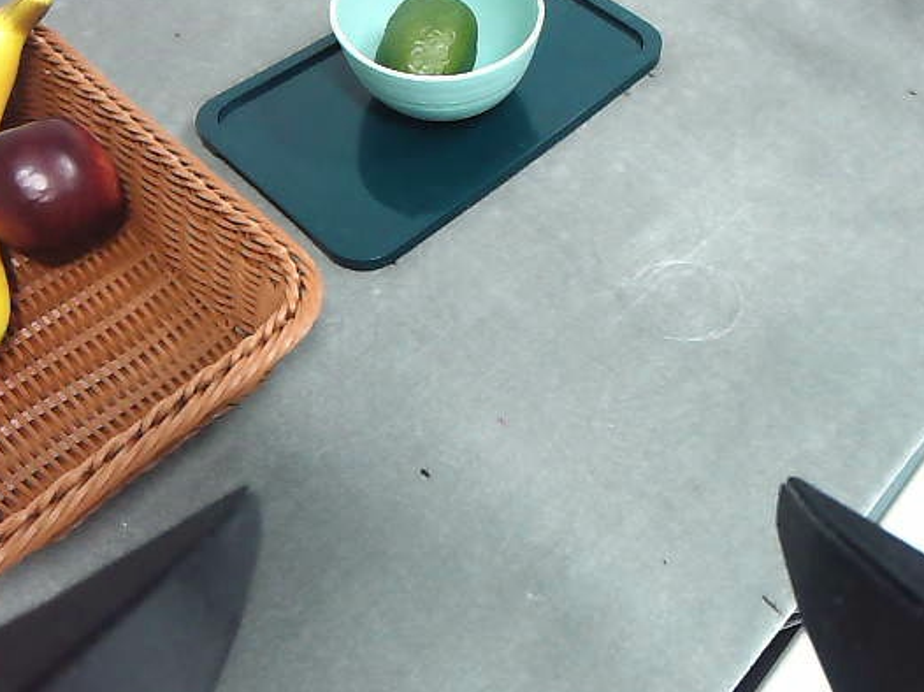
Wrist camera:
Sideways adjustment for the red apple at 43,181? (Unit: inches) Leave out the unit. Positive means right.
-9

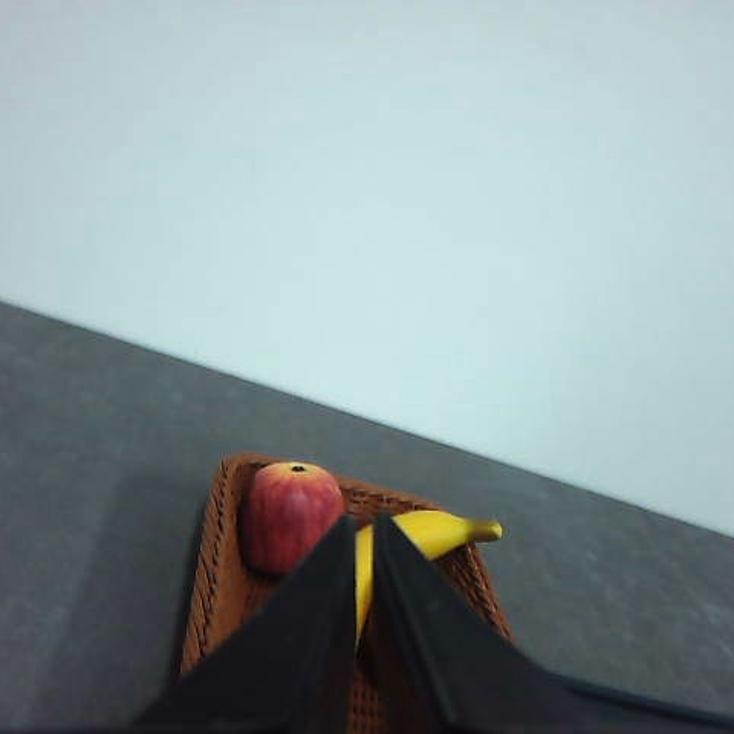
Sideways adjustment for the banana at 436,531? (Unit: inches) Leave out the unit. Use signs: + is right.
+2

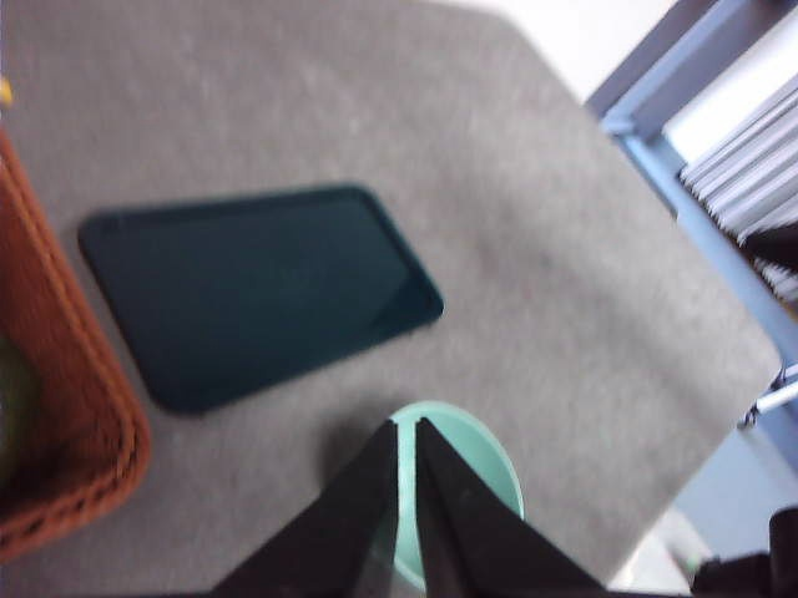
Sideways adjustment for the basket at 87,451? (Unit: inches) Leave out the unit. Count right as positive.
-6

